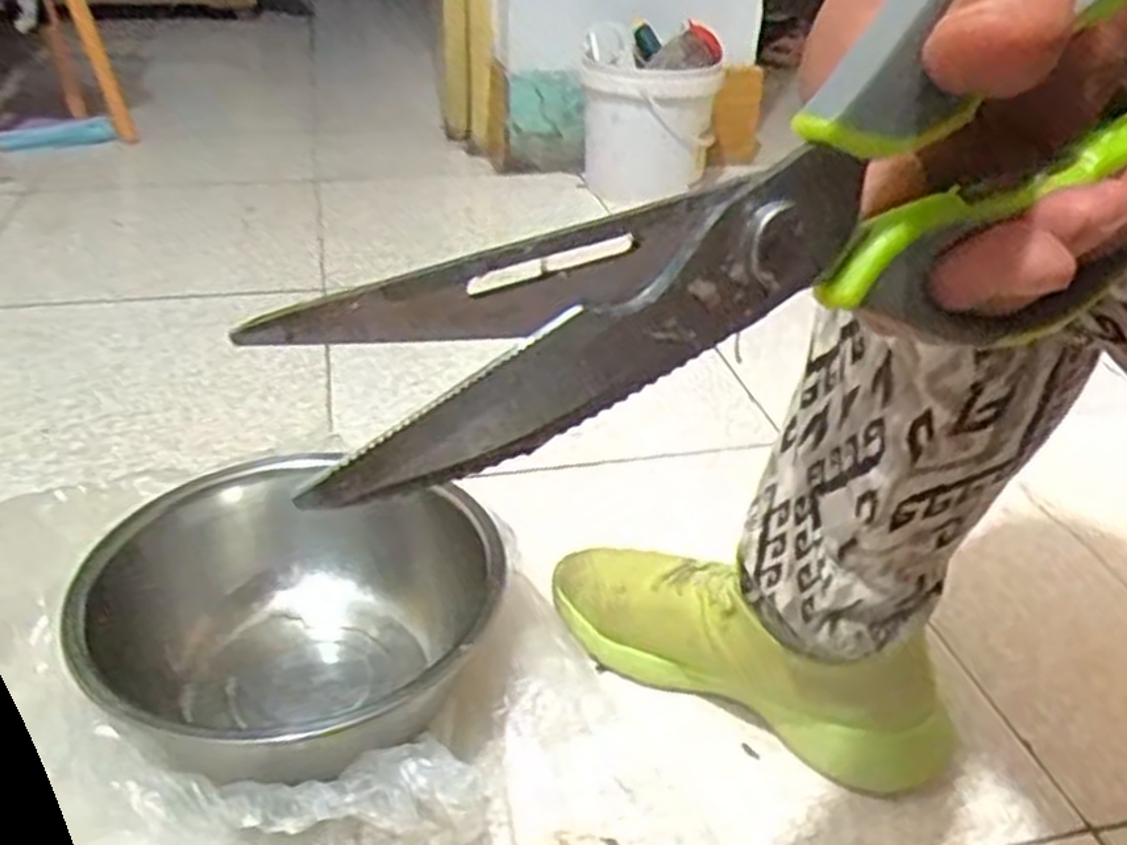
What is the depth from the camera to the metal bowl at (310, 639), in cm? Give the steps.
Edges: (60, 613), (493, 611)
Actual size parallel to the image plane ≈ 26.5 cm
Apparent size = sqrt((493 - 60)^2 + (613 - 611)^2) = 433 px
Focal length ≈ 960 px
Distance = focal length * actual size / apparent size = 960 * 26.5 / 433 = 58.8 cm
